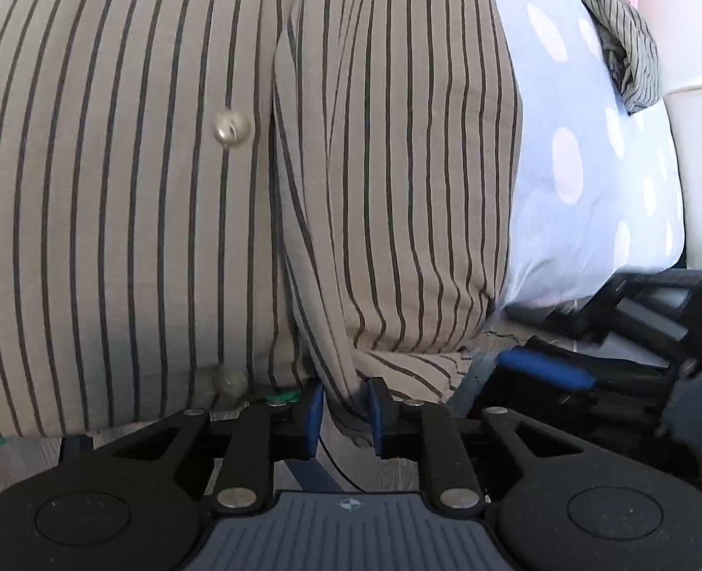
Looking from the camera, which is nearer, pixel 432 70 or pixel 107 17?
pixel 107 17

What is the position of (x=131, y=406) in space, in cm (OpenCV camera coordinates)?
(-7.8, 4.2, 11.1)

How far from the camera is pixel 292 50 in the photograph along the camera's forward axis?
0.379ft

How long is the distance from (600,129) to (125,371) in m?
0.436

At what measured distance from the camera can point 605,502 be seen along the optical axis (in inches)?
1.85

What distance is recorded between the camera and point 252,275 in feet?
0.399

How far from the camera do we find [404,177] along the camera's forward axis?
15.2 cm

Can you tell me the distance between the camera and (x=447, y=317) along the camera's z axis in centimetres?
16.9

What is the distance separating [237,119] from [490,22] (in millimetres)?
168

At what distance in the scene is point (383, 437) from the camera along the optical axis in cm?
8.9

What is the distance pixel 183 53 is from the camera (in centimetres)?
10.0

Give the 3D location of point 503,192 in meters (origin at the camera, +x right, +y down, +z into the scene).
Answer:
(0.082, -0.050, 0.186)

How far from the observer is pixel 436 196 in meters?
0.161

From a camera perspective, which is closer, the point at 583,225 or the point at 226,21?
the point at 226,21

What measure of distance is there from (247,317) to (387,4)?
0.155 metres

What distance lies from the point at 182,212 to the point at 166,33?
2.59 inches

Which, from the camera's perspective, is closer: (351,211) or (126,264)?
(126,264)

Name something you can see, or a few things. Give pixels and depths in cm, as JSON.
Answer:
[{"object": "bed sheet", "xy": [580, 172], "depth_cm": 27.1}, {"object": "striped shirt", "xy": [144, 172], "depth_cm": 9.9}]
